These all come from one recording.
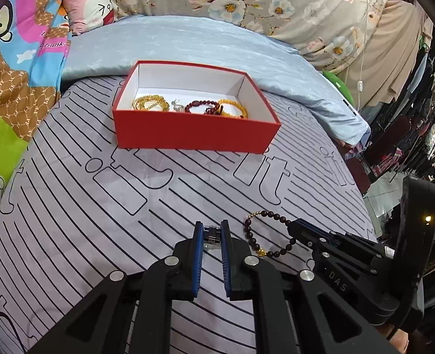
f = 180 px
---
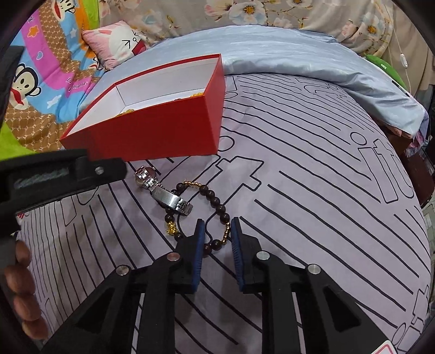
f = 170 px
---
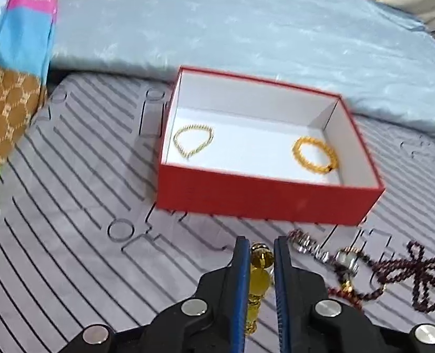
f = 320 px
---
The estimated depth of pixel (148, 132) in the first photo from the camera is 21.5 centimeters.
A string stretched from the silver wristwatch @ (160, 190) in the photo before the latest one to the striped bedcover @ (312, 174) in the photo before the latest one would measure 13.8 centimeters.
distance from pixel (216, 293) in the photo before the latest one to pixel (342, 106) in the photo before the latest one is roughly 30.9 centimeters
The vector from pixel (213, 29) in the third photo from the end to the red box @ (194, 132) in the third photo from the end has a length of 89.4 centimeters.
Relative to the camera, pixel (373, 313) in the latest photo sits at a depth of 27.6 centimeters.
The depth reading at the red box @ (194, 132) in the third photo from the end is 23.1 centimeters.
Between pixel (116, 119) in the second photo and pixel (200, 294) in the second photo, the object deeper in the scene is pixel (116, 119) in the second photo.
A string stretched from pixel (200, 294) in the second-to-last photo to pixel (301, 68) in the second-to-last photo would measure 40.5 centimeters.
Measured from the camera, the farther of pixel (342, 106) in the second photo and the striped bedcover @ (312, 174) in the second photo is pixel (342, 106) in the second photo.
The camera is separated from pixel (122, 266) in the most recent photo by 27.4 centimeters.
